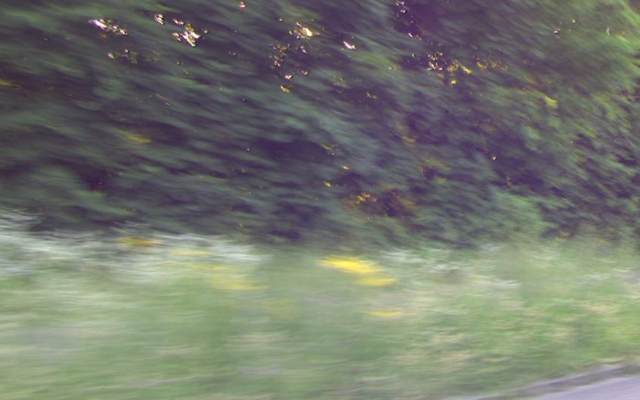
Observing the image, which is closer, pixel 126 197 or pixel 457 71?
pixel 126 197

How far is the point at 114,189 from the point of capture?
1031 cm

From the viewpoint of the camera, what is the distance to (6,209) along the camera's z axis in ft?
31.5

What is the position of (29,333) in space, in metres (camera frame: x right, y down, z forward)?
(-1.80, 0.80, 5.19)

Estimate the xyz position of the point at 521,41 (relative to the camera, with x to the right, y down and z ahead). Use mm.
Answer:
(3777, -2854, 14685)

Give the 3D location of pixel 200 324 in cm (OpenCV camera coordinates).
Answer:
(-87, 89, 601)

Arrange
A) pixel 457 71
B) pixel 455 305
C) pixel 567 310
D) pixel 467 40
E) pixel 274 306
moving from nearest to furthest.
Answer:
pixel 274 306, pixel 455 305, pixel 567 310, pixel 457 71, pixel 467 40

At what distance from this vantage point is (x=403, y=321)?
6016 mm

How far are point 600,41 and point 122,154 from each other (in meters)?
8.63

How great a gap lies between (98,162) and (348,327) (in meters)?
4.88

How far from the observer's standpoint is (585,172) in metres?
15.1

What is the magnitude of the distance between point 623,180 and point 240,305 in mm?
11854

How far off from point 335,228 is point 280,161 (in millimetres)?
1781

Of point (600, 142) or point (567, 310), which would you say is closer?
point (567, 310)

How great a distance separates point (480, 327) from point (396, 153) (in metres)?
6.67

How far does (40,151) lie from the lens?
9746 millimetres

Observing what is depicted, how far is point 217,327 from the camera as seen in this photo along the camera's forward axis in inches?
235

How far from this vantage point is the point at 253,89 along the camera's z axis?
11.0 m

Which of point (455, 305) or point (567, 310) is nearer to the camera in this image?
point (455, 305)

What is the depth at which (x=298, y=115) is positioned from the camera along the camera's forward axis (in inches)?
422

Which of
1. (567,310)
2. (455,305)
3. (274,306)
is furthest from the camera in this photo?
(567,310)

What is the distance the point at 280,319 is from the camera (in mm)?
5926

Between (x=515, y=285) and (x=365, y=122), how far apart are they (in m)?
5.06
